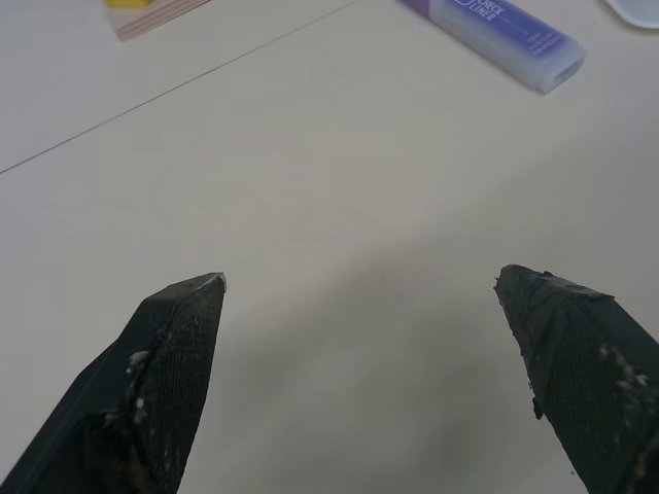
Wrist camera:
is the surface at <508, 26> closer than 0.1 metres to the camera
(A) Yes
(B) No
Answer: B
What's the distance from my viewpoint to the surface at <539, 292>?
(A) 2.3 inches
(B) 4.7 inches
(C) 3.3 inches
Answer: C
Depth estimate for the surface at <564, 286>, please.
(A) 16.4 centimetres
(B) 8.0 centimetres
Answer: B
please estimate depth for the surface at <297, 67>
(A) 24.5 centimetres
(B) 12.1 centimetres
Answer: A
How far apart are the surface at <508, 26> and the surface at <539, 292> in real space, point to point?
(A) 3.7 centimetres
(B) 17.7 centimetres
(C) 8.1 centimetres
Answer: B
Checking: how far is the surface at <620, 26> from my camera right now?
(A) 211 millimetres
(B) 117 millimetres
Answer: A
